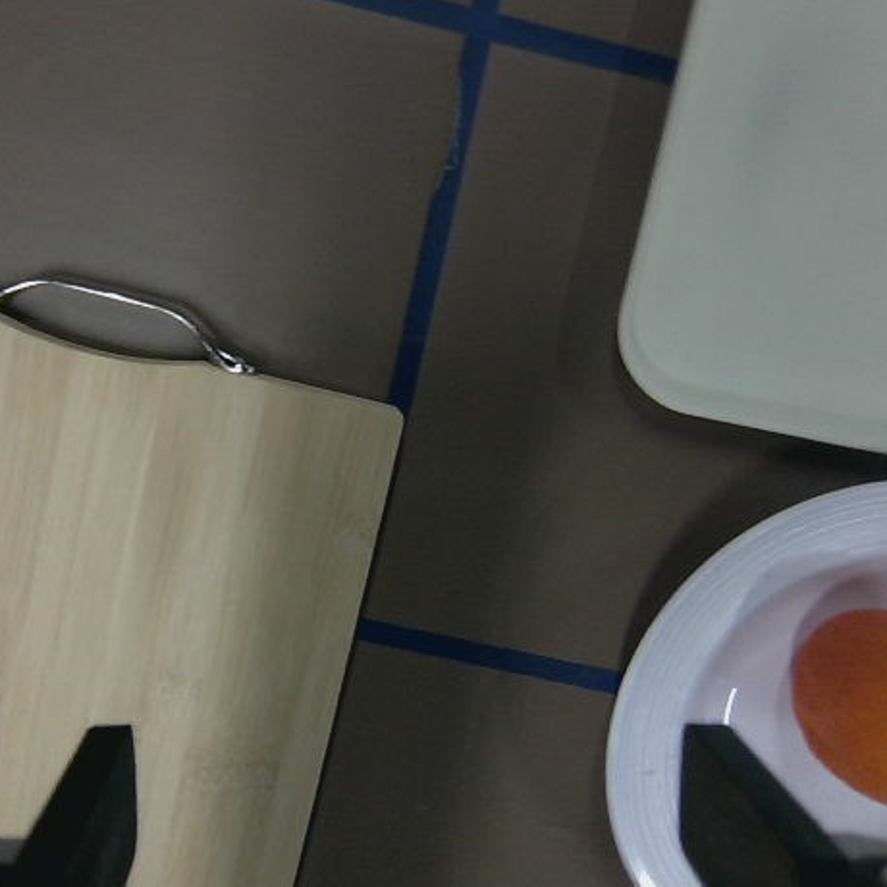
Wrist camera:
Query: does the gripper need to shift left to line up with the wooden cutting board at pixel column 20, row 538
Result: yep
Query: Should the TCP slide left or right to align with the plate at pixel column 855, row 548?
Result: The plate at pixel column 855, row 548? right.
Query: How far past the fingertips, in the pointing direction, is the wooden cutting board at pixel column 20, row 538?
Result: I'd say 18.9 cm.
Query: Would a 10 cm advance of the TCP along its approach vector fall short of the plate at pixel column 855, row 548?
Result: yep
